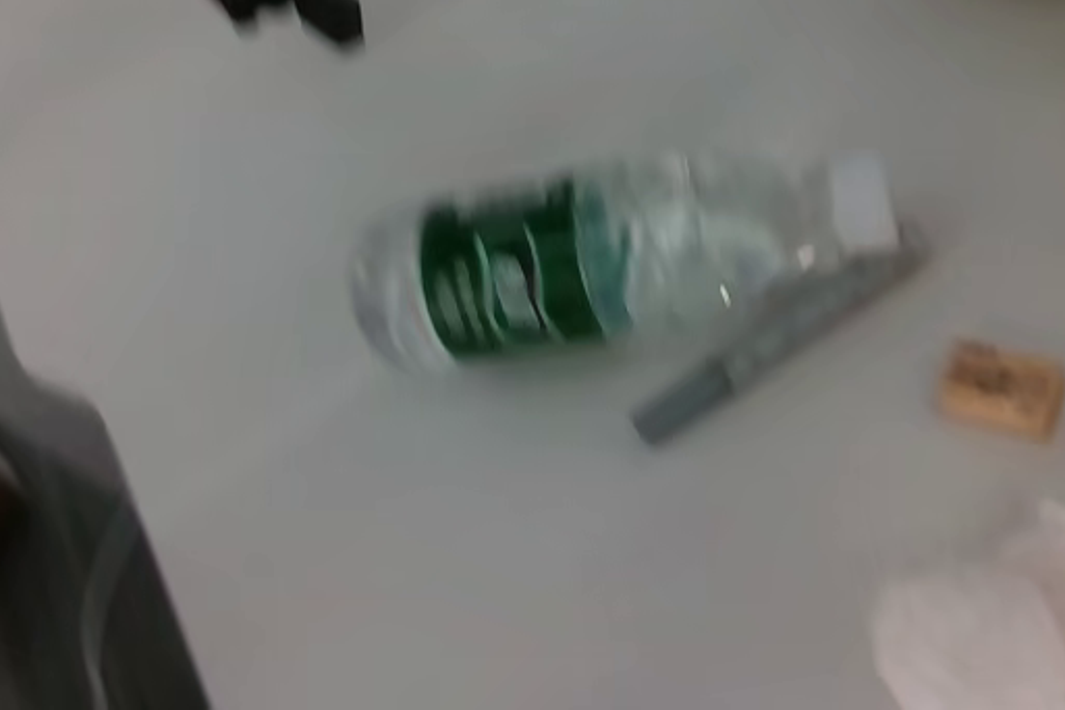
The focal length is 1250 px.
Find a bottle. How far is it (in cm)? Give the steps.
Pixel: (598, 254)
Endpoints: (353, 303), (886, 196)
Size in the image = √((886 − 353)² + (303 − 196)²) = 544 px
Physical size ≈ 17.6 cm
Distance from the camera = focal length × physical size / size in the image = 1250 × 17.6 / 544 = 40.4 cm
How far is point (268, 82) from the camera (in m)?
0.58
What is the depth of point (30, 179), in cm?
59.3
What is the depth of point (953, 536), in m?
0.35
